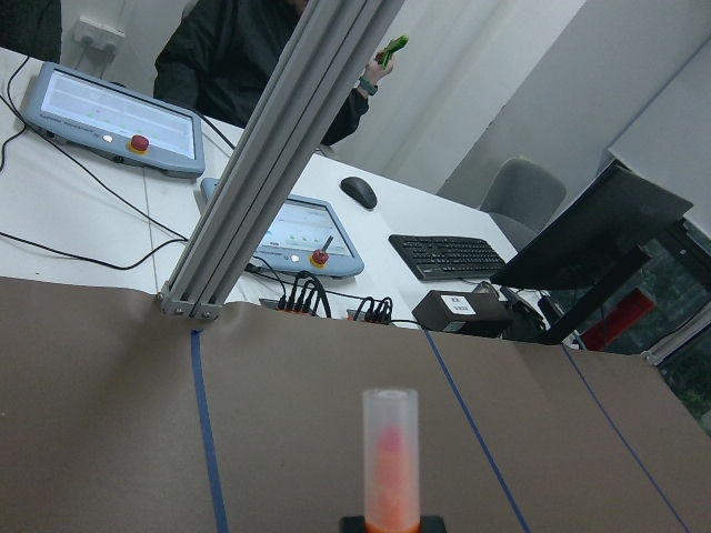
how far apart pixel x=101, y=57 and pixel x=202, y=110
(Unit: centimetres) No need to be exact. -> 101 centimetres.
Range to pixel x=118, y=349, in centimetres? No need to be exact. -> 52 centimetres.
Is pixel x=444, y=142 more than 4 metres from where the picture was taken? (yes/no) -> No.
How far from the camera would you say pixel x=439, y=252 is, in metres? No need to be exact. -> 1.32 metres.
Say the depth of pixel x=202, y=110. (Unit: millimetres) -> 1494 millimetres.
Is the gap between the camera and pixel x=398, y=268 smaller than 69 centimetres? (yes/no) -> No.
